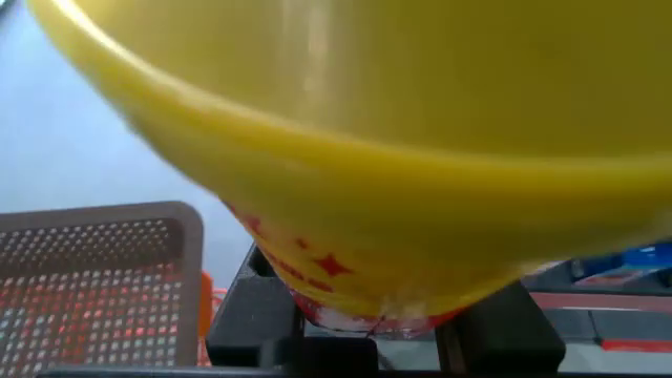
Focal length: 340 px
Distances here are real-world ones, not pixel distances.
**Question:** Judging from the image, how far is the point at <102, 227> from the point at <163, 219>?
**Answer:** around 5.9cm

**Question:** Judging from the image, how far is the point at <98, 279> from the point at <43, 292>?
**Answer:** around 5.0cm

**Question:** Judging from the image, how far is the point at <33, 343> from the point at <74, 238>?
**Answer:** around 10.3cm

